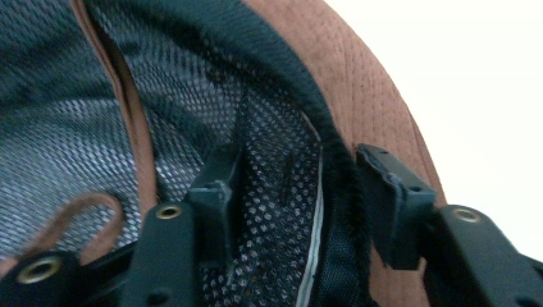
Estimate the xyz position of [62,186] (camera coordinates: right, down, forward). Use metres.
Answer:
(-0.085, 0.013, 0.112)

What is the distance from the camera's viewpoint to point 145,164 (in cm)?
10.8

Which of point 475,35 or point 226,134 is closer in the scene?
point 226,134

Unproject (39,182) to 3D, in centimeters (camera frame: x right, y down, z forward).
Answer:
(-9.5, 1.2, 11.3)

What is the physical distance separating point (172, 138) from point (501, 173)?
158mm

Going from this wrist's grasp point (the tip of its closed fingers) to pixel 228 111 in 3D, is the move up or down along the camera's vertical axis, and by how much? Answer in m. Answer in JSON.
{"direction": "up", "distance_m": 0.021}

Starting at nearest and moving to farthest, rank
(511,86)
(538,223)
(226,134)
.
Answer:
1. (226,134)
2. (538,223)
3. (511,86)

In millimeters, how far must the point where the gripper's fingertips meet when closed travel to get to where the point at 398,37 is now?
115

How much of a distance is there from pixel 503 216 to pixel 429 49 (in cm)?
10.0

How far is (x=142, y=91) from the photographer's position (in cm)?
10.8

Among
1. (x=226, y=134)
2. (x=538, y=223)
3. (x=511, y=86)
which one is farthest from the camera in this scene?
(x=511, y=86)

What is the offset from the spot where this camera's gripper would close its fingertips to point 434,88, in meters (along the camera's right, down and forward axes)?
(0.083, -0.043, 0.042)

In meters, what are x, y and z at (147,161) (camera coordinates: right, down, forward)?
(-0.048, 0.003, 0.108)

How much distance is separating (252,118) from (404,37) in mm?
124

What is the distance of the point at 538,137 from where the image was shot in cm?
14.8

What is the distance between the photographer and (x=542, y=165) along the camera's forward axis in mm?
142

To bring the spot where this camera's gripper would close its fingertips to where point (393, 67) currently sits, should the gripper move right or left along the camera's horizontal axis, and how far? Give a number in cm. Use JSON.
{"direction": "right", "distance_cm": 6.1}

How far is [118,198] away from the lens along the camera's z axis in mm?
110

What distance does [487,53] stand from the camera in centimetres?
16.7

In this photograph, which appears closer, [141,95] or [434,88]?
[141,95]

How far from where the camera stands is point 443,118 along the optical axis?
0.148m

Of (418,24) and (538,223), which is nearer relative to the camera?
(538,223)

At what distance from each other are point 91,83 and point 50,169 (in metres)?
0.039

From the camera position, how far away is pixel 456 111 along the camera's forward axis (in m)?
0.150

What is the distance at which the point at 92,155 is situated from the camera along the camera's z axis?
112mm

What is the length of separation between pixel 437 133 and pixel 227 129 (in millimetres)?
112
